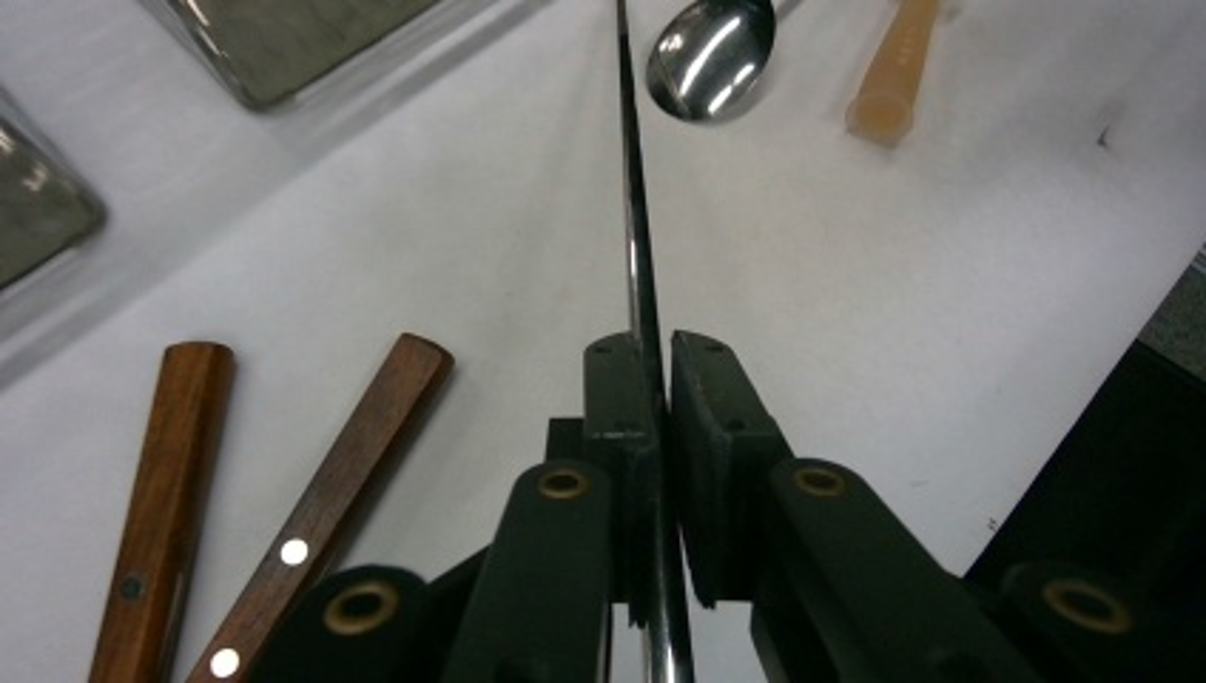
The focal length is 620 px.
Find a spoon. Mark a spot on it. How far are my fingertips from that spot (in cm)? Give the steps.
Where the fingertips would meet: pixel (655, 383), depth ≈ 11.4 cm
Spoon: pixel (709, 55), depth ≈ 21.0 cm
Forward = object depth − fingertip depth = 21.0 − 11.4 = 9.6 cm
Right of the fingertips ≈ 2.7 cm
Down from the fingertips ≈ -10.6 cm
Distance = √(forward² + right² + down²) = √(9.6² + 2.7² + (-10.6)²) = 14.6 cm
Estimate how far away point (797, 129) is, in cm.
21.1
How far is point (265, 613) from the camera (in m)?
0.144
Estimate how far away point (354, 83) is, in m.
0.206
